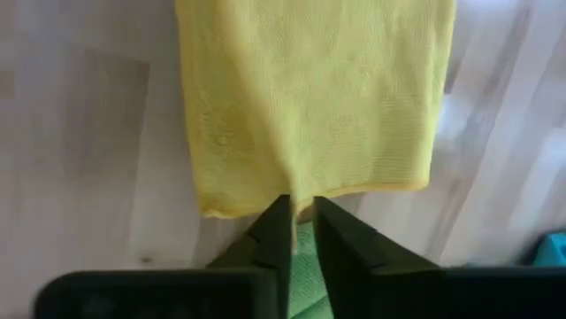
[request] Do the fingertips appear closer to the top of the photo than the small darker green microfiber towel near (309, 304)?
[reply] Yes
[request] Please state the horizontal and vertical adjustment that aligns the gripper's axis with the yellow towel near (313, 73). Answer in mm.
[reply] Right by 4 mm, then up by 46 mm
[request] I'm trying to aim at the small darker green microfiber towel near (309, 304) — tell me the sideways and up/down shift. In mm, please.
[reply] Right by 6 mm, then down by 83 mm
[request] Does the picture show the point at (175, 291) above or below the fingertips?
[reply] Below
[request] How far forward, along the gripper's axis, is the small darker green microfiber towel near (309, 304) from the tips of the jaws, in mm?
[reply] 32 mm
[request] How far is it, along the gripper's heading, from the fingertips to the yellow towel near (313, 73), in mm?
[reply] 44 mm
